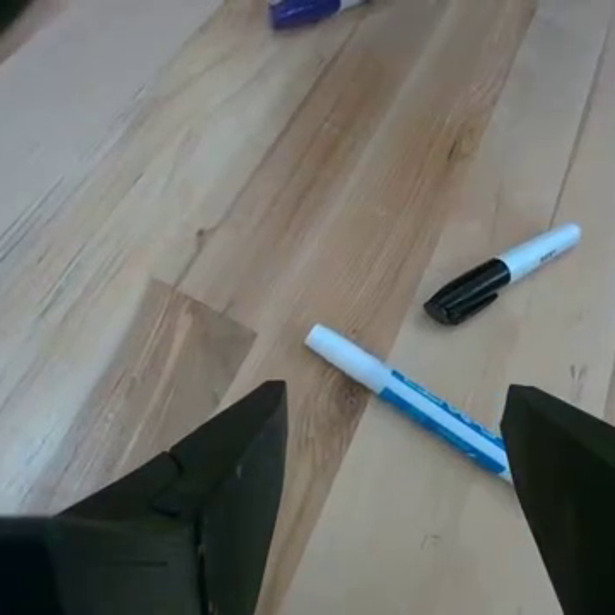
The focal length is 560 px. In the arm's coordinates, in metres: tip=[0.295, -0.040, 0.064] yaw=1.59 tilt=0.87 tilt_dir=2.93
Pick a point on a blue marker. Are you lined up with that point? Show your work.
Blue marker: at (426, 409)
Going straight down, the gripper lands at: (320, 481)
Error right in the image: about 0.033 m
Error up in the image: about 0.023 m
Image right, in the arm's axes = (cos(yaw), sin(yaw)) = (cos(1.59), sin(1.59)) = (-0.019, 1.000)
Image up, in the arm's axes = (-sin(yaw), cos(yaw)) = (-1.000, -0.019)
Move = error right * image right + error up * image up = 0.033 * (-0.019, 1.000) + 0.023 * (-1.000, -0.019) = (-0.024, 0.033) m
New position = tip + move = (0.295, -0.040) + (-0.024, 0.033) = (0.271, -0.007) m
Length of the move = sqrt((-0.024)^2 + 0.033^2) = 0.041 m
Lined up (within 0.02 m)? 0.041 >= 0.02, so no
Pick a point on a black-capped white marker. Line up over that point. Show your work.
Black-capped white marker: at (468, 292)
Going straight down, the gripper lands at: (320, 481)
Error right in the image: about 0.052 m
Error up in the image: about 0.069 m
Image right, in the arm's axes = (cos(yaw), sin(yaw)) = (cos(1.59), sin(1.59)) = (-0.019, 1.000)
Image up, in the arm's axes = (-sin(yaw), cos(yaw)) = (-1.000, -0.019)
Move = error right * image right + error up * image up = 0.052 * (-0.019, 1.000) + 0.069 * (-1.000, -0.019) = (-0.070, 0.051) m
New position = tip + move = (0.295, -0.040) + (-0.070, 0.051) = (0.225, 0.011) m
Length of the move = sqrt((-0.070)^2 + 0.051^2) = 0.087 m
Lined up to begin with (within 0.02 m)? 0.087 >= 0.02, so no
